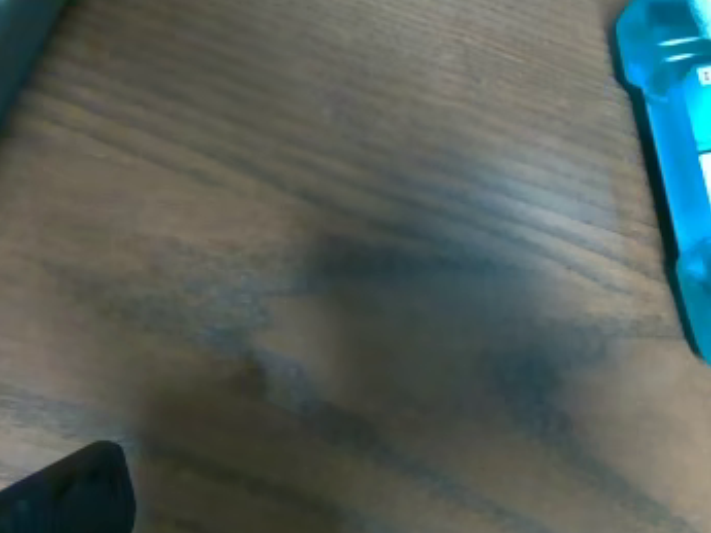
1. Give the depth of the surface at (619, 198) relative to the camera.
Roughly 8.6 in
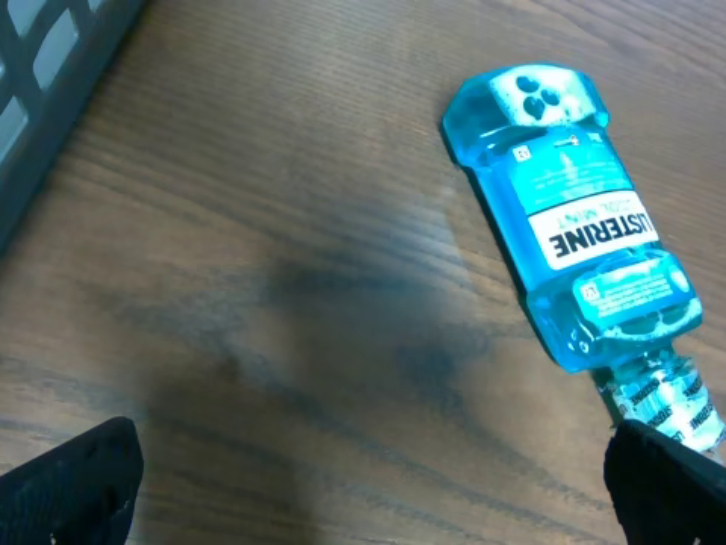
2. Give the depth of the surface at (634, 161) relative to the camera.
Roughly 10.3 in
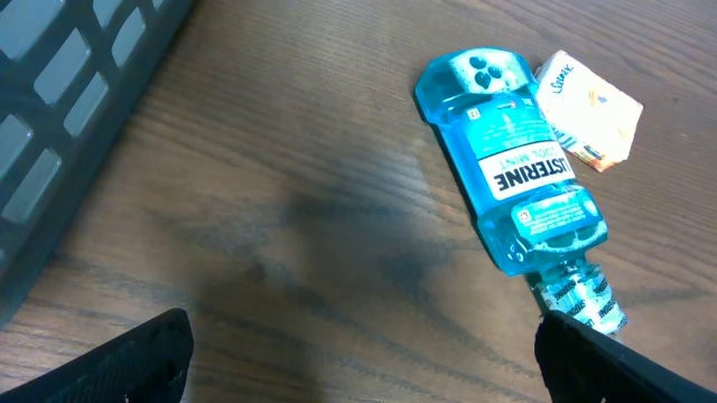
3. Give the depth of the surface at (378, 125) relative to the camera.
Roughly 8.9 in
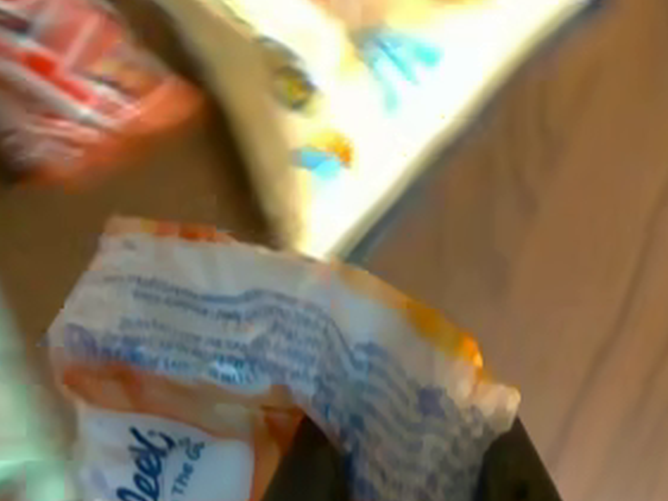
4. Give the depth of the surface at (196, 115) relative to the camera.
Roughly 9.2 in
